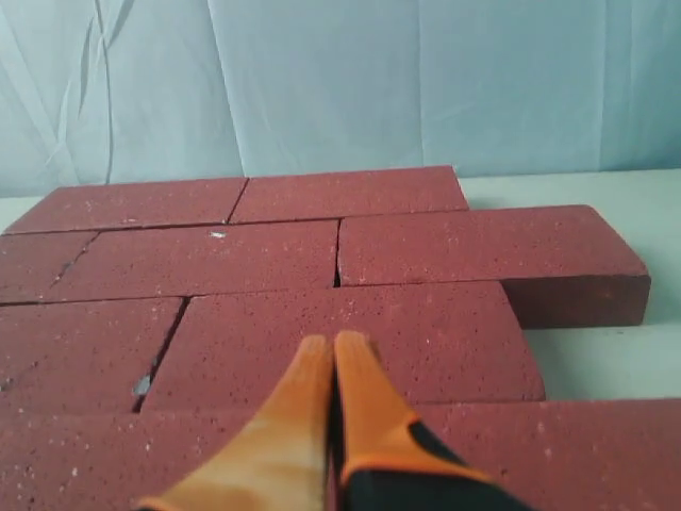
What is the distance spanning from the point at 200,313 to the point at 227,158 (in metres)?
0.383

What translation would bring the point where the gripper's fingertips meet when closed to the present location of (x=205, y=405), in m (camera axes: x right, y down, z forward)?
(-0.078, 0.070, 0.193)

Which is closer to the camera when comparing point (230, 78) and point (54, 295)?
point (54, 295)

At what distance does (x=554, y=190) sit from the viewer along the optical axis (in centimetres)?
64.8

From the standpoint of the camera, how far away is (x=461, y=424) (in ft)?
0.940

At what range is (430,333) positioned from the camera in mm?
353

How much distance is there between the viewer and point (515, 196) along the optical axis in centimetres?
64.2

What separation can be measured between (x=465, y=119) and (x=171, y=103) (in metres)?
0.389

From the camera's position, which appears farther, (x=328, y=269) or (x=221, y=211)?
(x=221, y=211)

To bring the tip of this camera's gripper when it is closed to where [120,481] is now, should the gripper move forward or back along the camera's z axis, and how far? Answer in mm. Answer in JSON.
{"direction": "forward", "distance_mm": 149}

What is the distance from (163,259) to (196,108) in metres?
0.304

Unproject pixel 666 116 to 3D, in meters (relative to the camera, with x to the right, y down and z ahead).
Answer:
(0.404, -0.143, 0.652)

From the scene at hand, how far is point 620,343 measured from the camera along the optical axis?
15.92 inches

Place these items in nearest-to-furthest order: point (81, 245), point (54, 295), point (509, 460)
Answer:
point (509, 460), point (54, 295), point (81, 245)

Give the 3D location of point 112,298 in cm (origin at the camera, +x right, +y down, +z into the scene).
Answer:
(-18.1, 5.2, 42.1)

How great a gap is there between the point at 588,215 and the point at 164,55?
53.6 centimetres

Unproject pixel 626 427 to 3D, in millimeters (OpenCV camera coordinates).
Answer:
(150, 102, 277)

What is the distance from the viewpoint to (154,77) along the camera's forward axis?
0.691 m

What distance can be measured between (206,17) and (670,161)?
0.612 m

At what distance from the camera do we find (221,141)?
72.4 centimetres

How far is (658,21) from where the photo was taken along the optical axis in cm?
60.3

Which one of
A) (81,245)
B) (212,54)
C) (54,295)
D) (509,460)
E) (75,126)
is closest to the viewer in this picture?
(509,460)

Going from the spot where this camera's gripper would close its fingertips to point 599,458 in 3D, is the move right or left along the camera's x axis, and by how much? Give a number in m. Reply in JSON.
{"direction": "right", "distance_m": 0.130}

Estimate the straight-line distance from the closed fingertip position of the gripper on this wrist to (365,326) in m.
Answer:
0.248

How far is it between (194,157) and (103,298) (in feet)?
1.166

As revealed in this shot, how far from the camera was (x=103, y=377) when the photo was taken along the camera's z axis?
34.2 centimetres

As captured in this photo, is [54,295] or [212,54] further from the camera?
[212,54]
